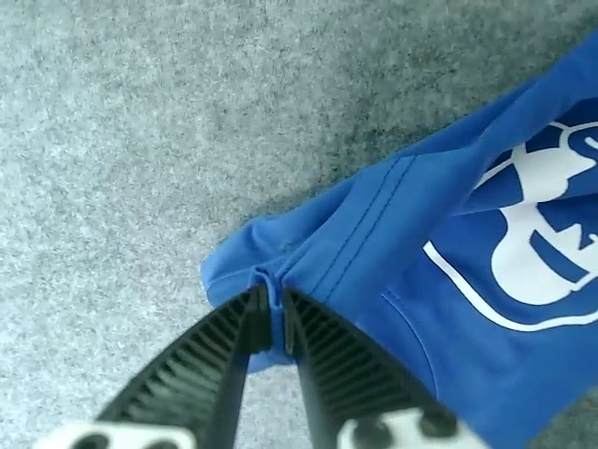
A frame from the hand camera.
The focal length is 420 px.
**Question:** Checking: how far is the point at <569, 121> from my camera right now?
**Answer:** 17.3 cm.

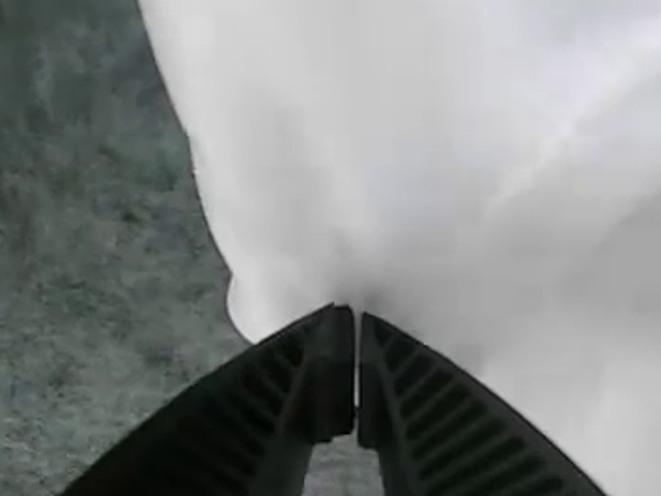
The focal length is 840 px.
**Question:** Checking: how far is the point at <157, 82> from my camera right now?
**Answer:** 12.5 cm.

